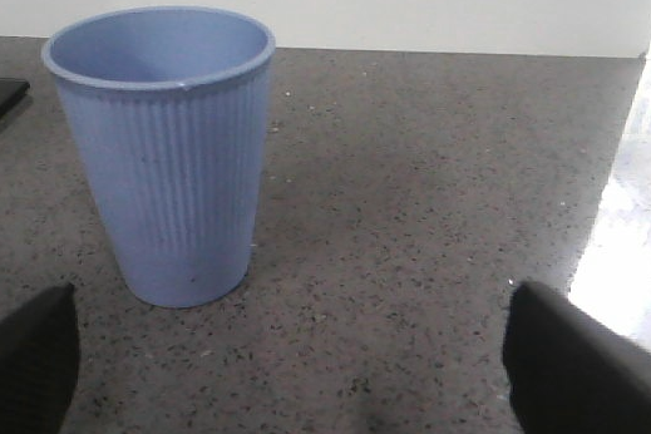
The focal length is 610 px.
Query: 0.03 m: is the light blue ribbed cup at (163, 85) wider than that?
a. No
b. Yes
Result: b.
